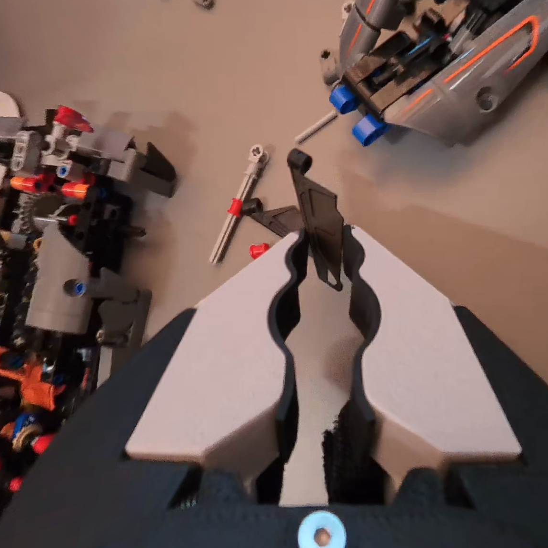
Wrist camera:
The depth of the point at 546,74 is 14.6 centimeters.
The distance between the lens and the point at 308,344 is 17.8 centimeters.
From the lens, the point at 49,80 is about 27.9 centimeters away.
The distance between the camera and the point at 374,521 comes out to 4.9 centimeters.
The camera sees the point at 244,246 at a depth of 19.9 centimeters.
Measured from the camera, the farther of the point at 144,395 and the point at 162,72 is the point at 162,72.
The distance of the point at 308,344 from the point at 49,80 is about 25.2 centimeters.
